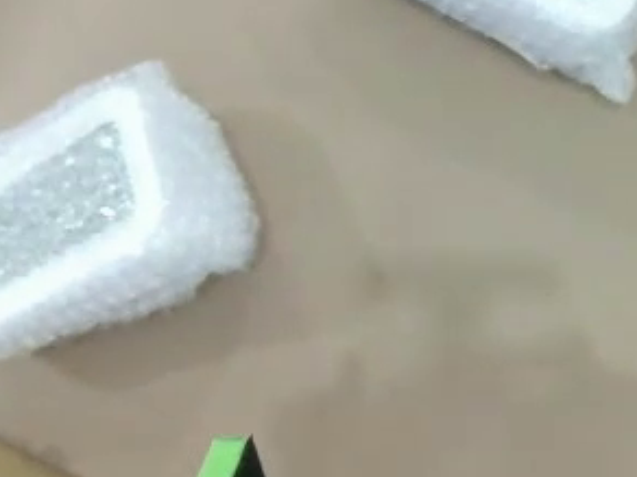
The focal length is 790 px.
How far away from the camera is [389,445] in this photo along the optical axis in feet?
1.12

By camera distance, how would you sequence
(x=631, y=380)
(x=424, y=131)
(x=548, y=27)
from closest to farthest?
(x=548, y=27), (x=631, y=380), (x=424, y=131)

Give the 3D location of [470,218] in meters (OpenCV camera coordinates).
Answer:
(0.066, -0.009, 0.341)

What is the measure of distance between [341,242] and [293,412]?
7.9 centimetres

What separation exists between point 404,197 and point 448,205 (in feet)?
0.07

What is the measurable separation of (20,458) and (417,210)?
0.760 feet

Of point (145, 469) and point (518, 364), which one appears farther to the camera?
point (145, 469)

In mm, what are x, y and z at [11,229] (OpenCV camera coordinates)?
(-131, -3, 321)

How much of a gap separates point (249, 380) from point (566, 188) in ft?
0.54

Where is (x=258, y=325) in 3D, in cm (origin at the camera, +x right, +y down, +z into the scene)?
(-2.8, 3.9, 35.8)

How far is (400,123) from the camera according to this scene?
35.1 cm

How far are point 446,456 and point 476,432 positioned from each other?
1.7 centimetres

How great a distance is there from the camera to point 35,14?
15.74 inches

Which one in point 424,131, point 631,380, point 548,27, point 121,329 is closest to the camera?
point 548,27

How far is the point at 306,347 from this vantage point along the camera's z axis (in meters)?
0.35

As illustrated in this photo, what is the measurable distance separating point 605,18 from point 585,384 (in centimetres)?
15.5

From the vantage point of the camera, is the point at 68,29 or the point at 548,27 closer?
the point at 548,27

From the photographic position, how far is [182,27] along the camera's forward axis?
379 millimetres

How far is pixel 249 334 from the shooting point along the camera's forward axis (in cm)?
35.9

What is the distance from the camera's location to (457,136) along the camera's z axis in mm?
345

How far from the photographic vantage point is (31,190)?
1.046 ft

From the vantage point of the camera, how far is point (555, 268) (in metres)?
0.33

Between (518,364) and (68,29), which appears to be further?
(68,29)
